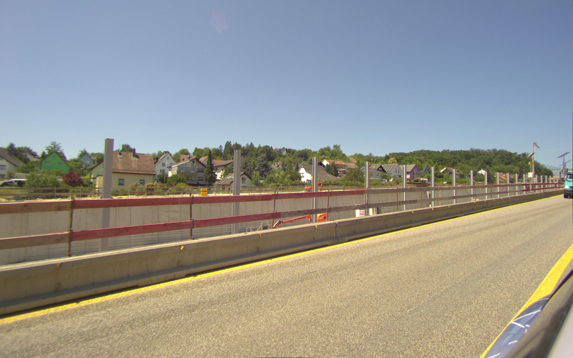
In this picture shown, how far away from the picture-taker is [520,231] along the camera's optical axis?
8217 millimetres

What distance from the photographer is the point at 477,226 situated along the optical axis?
919cm

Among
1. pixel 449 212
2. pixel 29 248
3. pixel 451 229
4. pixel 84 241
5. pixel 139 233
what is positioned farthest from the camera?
pixel 139 233

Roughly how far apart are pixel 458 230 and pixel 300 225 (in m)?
28.3

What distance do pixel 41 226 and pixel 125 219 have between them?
640 cm

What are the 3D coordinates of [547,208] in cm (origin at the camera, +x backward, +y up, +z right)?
(-1471, -157, 1314)

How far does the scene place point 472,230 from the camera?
8.58m

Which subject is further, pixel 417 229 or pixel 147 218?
pixel 147 218

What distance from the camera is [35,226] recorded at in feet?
81.4

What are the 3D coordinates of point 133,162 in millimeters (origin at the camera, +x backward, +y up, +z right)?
(-62061, 2582, -31299)

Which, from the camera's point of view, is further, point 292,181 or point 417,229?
point 292,181

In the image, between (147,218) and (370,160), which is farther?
(147,218)

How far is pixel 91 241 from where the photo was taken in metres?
27.1

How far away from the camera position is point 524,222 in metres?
10.1

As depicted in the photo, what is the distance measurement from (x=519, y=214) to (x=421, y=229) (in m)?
6.70

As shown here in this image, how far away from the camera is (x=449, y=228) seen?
895 cm

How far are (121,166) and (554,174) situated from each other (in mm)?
91962

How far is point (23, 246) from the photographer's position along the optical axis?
2404cm

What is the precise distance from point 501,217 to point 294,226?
32.6 m

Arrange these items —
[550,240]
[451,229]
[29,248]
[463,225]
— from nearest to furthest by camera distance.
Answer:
[550,240] → [451,229] → [463,225] → [29,248]

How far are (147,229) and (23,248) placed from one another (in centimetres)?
959

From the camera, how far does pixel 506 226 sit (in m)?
9.24

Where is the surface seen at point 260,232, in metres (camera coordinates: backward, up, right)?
(-38.22, -7.08, -2.82)
